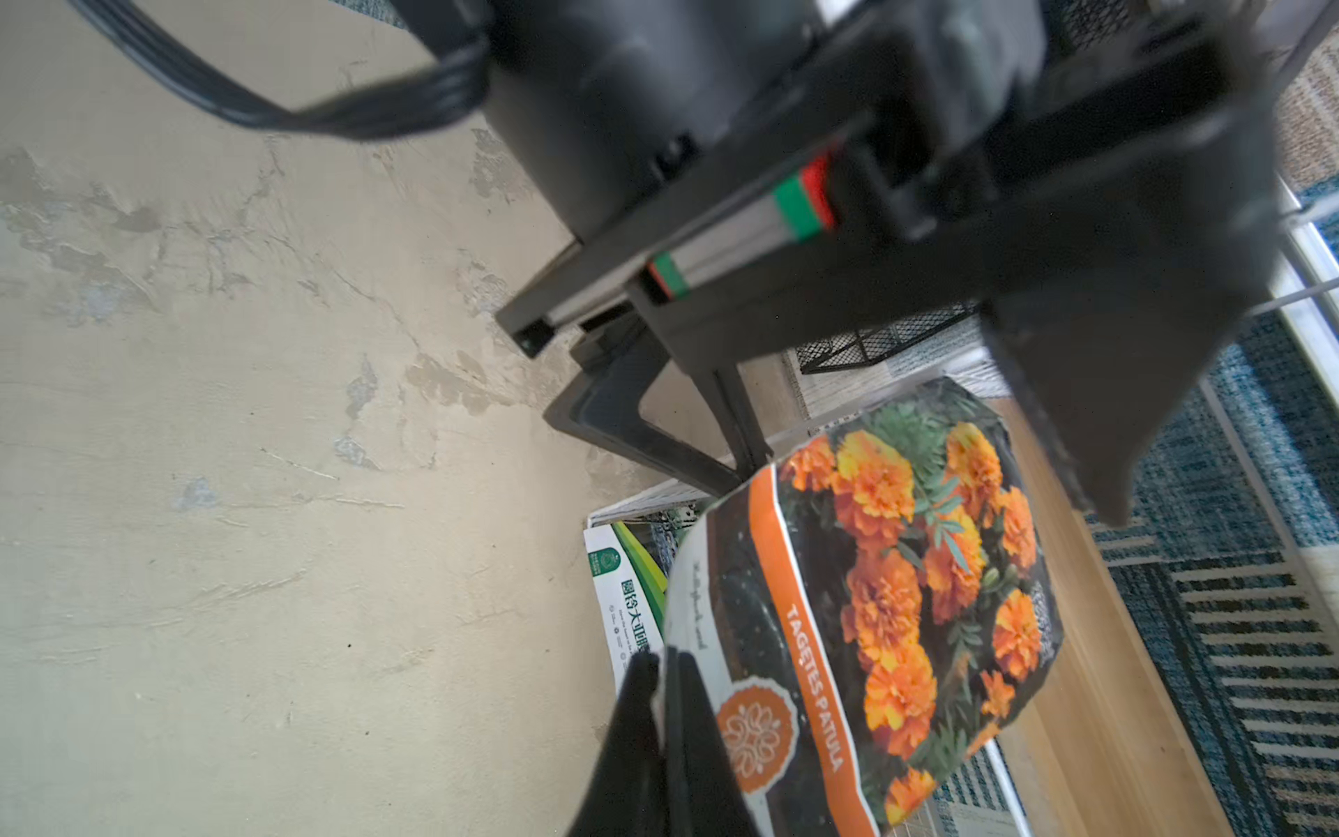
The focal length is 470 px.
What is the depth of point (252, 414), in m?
0.268
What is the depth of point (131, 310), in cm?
25.3
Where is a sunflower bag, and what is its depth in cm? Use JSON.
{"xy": [862, 614], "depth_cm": 13.1}
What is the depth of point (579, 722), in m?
0.318
